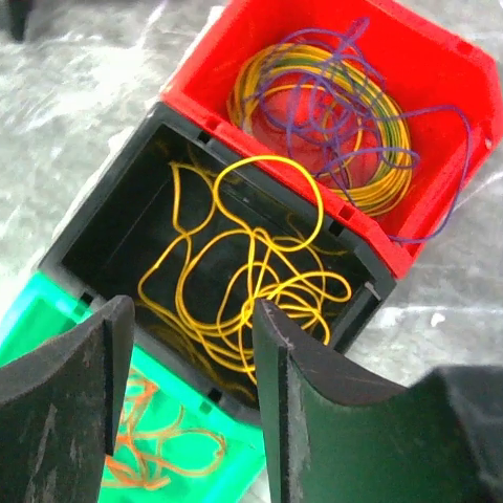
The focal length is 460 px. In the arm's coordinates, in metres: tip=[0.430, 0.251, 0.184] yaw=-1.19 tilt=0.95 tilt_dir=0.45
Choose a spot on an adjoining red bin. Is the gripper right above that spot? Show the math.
Adjoining red bin: pixel (438, 72)
Spot straight below the gripper: (227, 294)
Gap right in the picture ≈ 0.131 m
Gap up in the picture ≈ 0.135 m
Picture right, in the arm's axes = (cos(yaw), sin(yaw)) = (cos(-1.19), sin(-1.19)) = (0.372, -0.928)
Picture up, in the arm's axes = (-sin(yaw), cos(yaw)) = (0.928, 0.372)
Move = gap right · picture right + gap up · picture up = 0.131 · (0.372, -0.928) + 0.135 · (0.928, 0.372) = (0.174, -0.071) m
Target = tip + move = (0.430, 0.251) + (0.174, -0.071) = (0.604, 0.180) m
Distance to move = √(0.174² + (-0.071)²) = 0.188 m
Lined up (within 0.02 m)? 0.188 ≥ 0.02, so no
